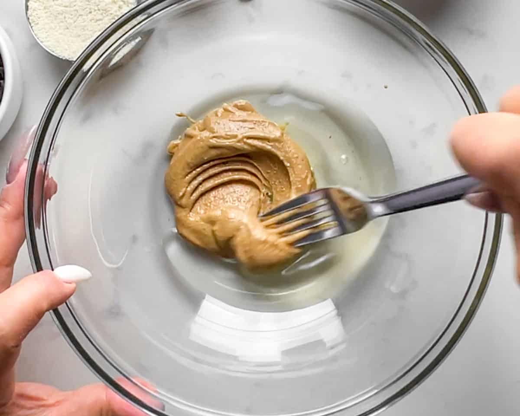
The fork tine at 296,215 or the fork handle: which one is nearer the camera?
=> The fork handle
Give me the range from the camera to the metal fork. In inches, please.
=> 20.4 in
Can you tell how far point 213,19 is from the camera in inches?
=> 22.3 in
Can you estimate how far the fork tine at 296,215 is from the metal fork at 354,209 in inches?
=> 1.8 in
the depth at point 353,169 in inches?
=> 23.1 in
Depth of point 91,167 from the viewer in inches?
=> 22.3 in
